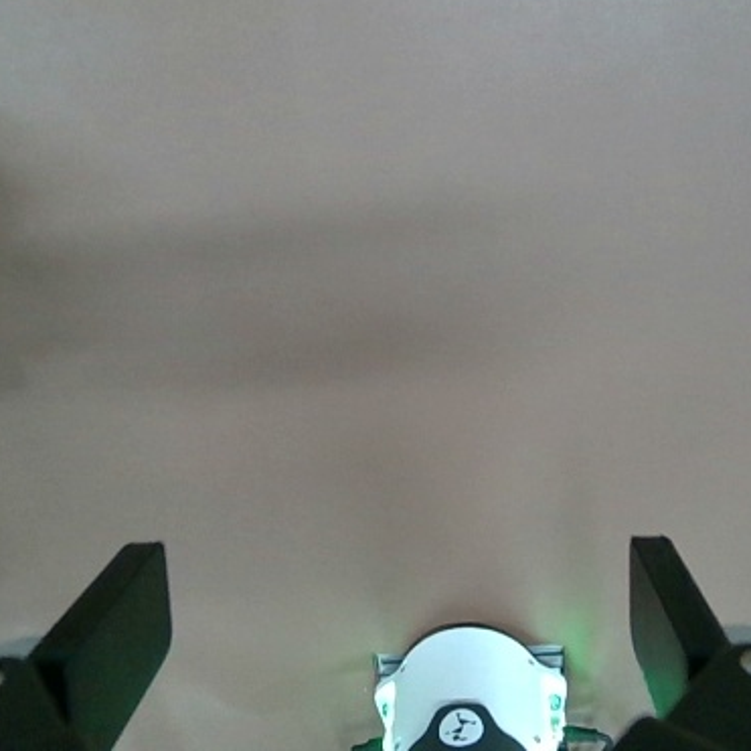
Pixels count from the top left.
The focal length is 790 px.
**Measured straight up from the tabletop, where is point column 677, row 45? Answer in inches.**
0.0

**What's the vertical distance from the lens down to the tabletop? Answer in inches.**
25.5

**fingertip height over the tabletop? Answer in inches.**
19.9

